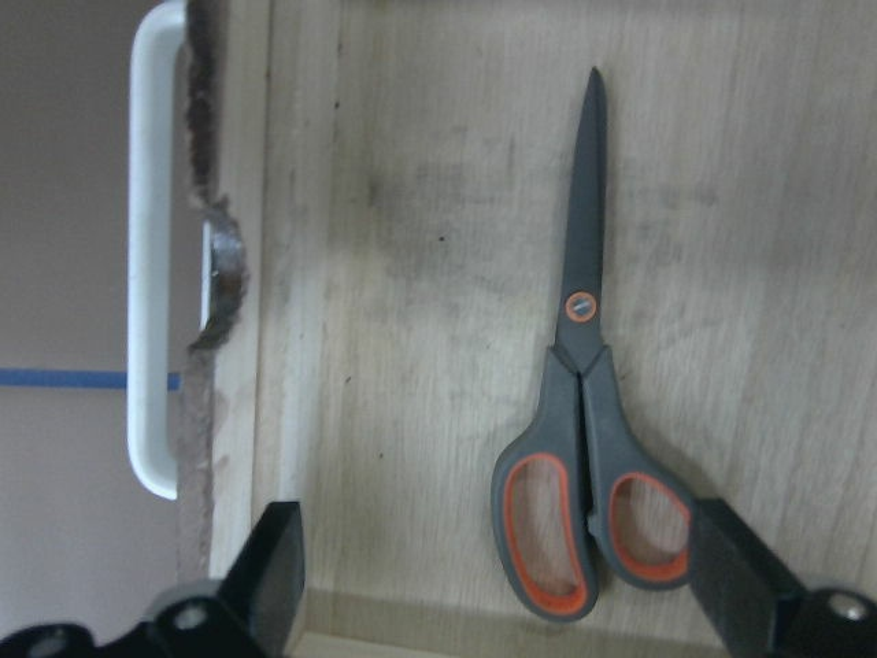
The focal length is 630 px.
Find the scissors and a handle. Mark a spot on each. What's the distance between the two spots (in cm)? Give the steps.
Scissors: pixel (580, 439), depth ~ 22.1 cm
Handle: pixel (550, 446), depth ~ 22.2 cm
Difference in the image plane ~ 1.1 cm
Depth difference = 22.2 - 22.1 = 0.1 cm
Straight-line distance = sqrt(difference in the image plane**2 + depth difference**2) = sqrt(1.1**2 + 0.1**2) = 1.1 cm
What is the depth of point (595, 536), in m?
0.224
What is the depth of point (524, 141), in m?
0.221
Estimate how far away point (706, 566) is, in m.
0.138
